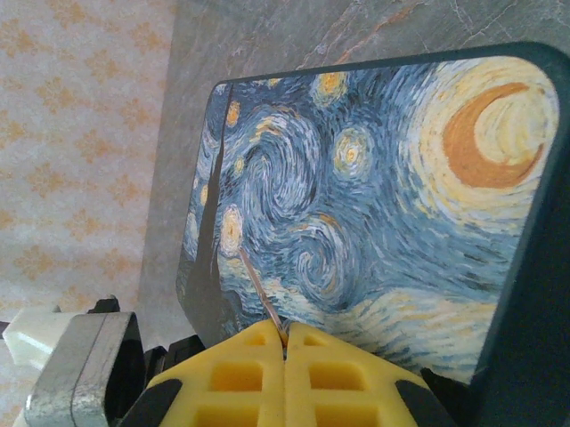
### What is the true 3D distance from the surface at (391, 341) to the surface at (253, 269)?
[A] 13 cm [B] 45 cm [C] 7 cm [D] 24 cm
[C]

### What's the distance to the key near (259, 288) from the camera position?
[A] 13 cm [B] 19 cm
[A]

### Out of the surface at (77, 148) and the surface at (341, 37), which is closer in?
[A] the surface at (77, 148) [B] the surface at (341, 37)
[B]

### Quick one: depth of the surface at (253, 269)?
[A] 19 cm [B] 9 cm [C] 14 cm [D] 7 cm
[C]

